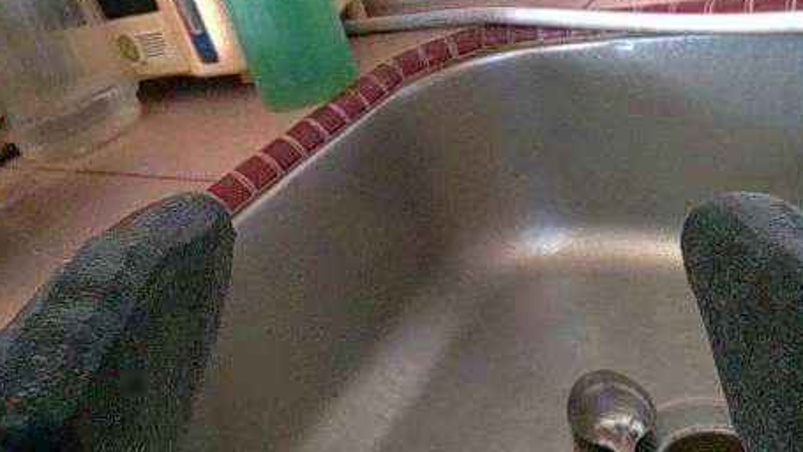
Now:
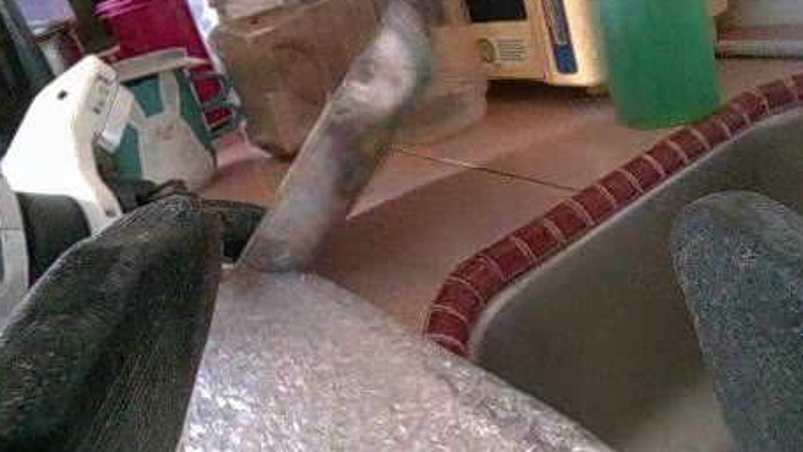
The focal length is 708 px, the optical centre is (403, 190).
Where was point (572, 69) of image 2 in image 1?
[214, 58]
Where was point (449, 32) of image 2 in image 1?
[86, 33]
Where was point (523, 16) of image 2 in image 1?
[154, 7]
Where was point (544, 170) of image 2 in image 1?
[186, 165]
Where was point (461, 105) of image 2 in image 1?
[107, 109]
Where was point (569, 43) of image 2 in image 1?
[204, 31]
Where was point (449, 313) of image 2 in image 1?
hidden
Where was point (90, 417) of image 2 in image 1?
on the gripper
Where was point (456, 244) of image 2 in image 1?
hidden
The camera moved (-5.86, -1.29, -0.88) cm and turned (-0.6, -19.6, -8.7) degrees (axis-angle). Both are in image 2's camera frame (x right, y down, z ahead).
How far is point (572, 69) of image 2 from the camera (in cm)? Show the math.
Match in image 1: (214, 58)
Lens distortion: small
Without the rotation = (214, 58) rotated by (0.6, 19.6, 8.7) degrees = (482, 46)
Parallax in x = 482 − 572 = -90 px
Pixels from centre = 482 − 403 = 79 px
Depth = (focal length × move right − pixels from centre × move ahead) ÷ parallax = (708 × (-5.86) − 79 × (-0.88)) ÷ (-90) = (-4148.88 − (-69.52)) ÷ (-90) = -4079.36 ÷ (-90) = 45.3 cm
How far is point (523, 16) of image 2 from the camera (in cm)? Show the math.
Match in image 1: (154, 7)
Lens distortion: small
Without the rotation = (154, 7) rotated by (0.6, 19.6, 8.7) degrees = (434, -7)
Parallax in x = 434 − 523 = -89 px
Pixels from centre = 434 − 403 = 31 px
Depth = (focal length × move right − pixels from centre × move ahead) ÷ parallax = (708 × (-5.86) − 31 × (-0.88)) ÷ (-89) = (-4148.88 − (-27.28)) ÷ (-89) = -4121.6 ÷ (-89) = 46.3 cm
